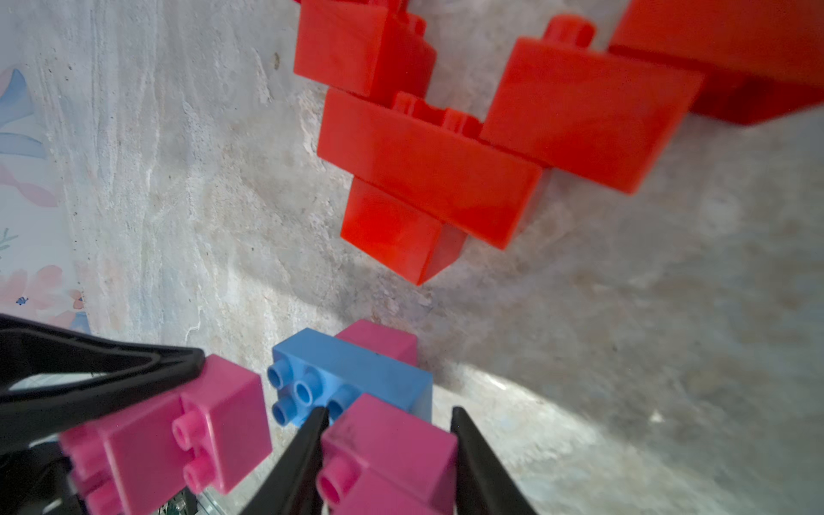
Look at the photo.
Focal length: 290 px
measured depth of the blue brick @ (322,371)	10 centimetres
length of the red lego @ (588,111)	3 centimetres
